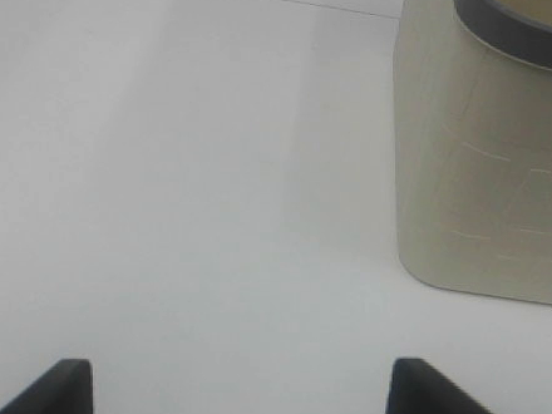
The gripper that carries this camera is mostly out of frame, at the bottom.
Prompt: Check: the beige basket at <516, 175> lies to the left of the end effector?
Options: No | Yes
Response: No

Prompt: Question for the scene: gripper goes 38 cm ahead in its facing direction — is the beige basket at <516, 175> still beyond it?
Options: Yes | No
Response: No

